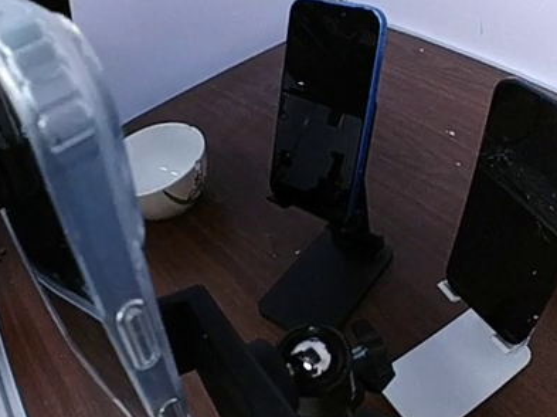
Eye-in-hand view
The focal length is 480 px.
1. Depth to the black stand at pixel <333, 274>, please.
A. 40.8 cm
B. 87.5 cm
A. 40.8 cm
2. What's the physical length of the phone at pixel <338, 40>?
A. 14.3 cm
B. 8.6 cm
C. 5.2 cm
A. 14.3 cm
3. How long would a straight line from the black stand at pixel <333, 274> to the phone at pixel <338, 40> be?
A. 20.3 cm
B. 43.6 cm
A. 20.3 cm
